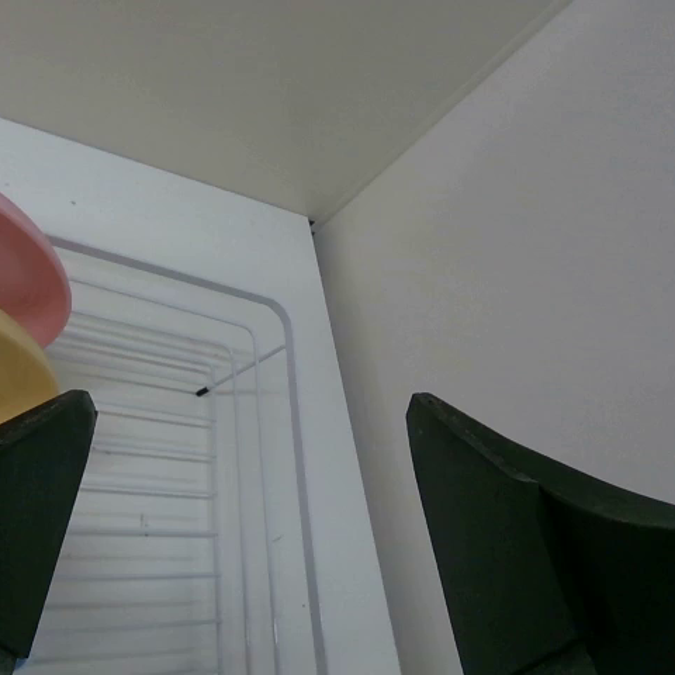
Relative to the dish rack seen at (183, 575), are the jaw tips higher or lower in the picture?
higher
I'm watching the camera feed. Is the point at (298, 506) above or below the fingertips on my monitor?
below
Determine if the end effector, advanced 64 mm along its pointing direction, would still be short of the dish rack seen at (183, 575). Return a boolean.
false
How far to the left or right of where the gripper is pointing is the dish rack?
left 58 mm
